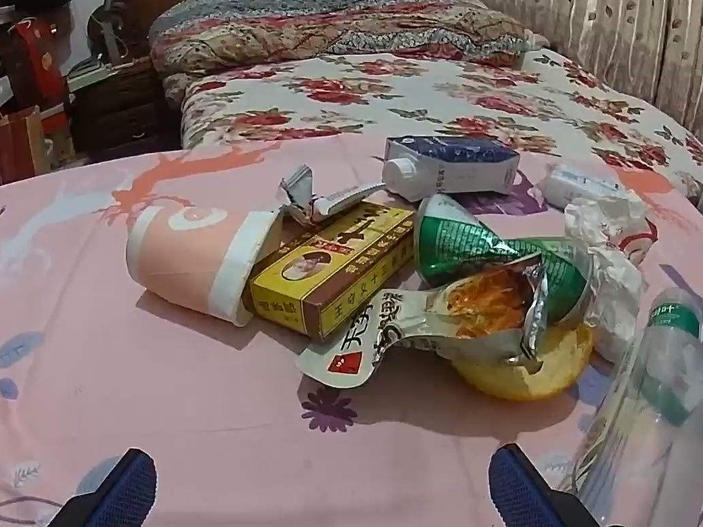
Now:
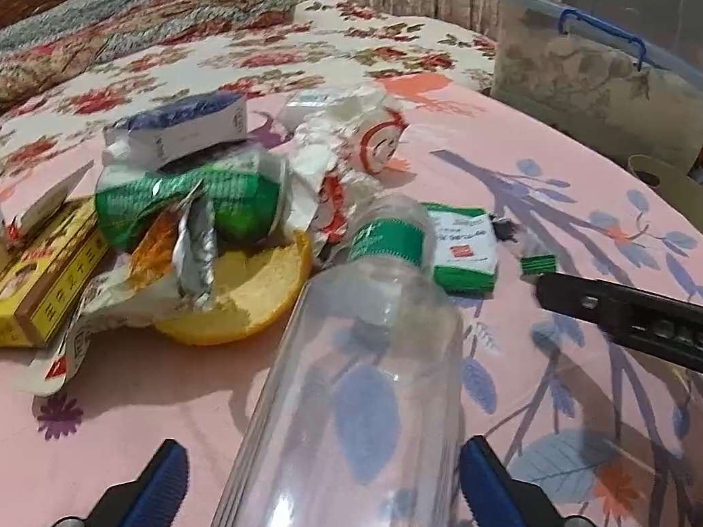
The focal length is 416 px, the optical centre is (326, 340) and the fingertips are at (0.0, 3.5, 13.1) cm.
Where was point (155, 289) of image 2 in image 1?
[496, 339]
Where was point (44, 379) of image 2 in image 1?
[326, 370]
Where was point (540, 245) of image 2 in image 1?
out of view
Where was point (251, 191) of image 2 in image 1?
[567, 278]
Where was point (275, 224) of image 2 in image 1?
[573, 312]
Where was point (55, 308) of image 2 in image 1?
[343, 308]
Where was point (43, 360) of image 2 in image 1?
[319, 352]
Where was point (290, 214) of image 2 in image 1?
[591, 308]
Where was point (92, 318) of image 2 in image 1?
[411, 338]
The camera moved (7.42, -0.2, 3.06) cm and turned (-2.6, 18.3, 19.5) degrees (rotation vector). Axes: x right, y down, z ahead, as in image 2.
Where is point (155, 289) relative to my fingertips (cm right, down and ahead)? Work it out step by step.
In image 1: (496, 339)
Lens distortion: too large to triangulate
Depth: about 14.3 cm
Right of the camera: about -6.3 cm
Down from the camera: about -1.9 cm
From the fingertips = (right, down, depth) - fingertips = (-6.3, -1.9, 14.3) - (0.0, 3.5, 13.1) = (-6.3, -5.4, 1.2) cm
Between the fingers? no
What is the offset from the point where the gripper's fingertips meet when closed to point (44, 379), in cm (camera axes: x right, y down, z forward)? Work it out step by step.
In image 1: (326, 370)
Lens distortion: too large to triangulate
Depth: about 16.2 cm
Right of the camera: about -13.2 cm
Down from the camera: about 1.8 cm
From the fingertips = (right, down, depth) - fingertips = (-13.2, 1.8, 16.2) - (0.0, 3.5, 13.1) = (-13.2, -1.7, 3.1) cm
Between the fingers? no
